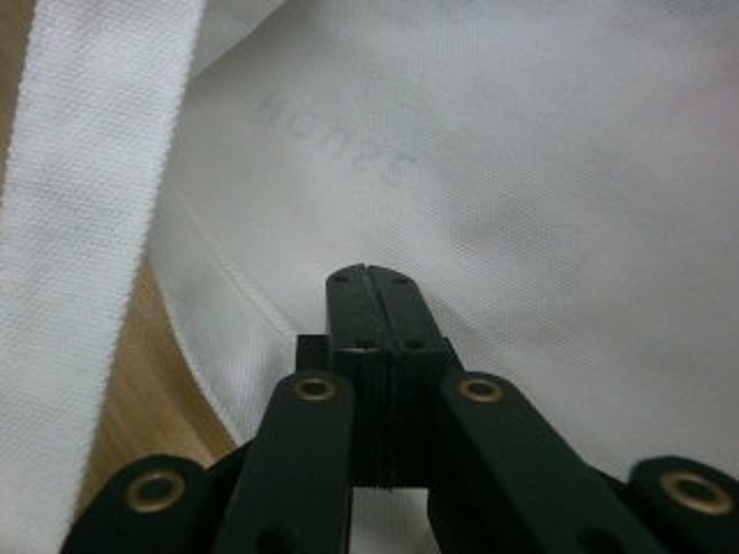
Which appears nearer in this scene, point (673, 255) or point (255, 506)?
point (255, 506)

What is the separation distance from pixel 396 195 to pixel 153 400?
74 mm

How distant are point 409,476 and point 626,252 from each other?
0.072m

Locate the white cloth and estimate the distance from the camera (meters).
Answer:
(548, 174), 0.119 meters

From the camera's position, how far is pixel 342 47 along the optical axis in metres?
0.134

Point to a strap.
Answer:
[51, 312]

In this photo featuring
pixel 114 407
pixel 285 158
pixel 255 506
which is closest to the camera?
pixel 255 506

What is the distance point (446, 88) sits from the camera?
12.6 cm

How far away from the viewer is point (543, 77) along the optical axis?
0.121 metres

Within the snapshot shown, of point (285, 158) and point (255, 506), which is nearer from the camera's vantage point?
point (255, 506)

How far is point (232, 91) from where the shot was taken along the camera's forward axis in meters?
0.137

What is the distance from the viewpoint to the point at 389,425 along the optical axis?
78mm

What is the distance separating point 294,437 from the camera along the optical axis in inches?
2.39

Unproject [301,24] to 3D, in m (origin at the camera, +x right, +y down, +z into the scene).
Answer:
(-0.019, -0.069, 0.135)

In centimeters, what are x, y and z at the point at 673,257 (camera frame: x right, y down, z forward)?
(6.5, -0.4, 11.4)

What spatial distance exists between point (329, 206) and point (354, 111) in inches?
1.06

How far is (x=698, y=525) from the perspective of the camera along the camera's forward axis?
54mm

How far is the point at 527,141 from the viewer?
0.121 m

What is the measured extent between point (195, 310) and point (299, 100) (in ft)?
0.209
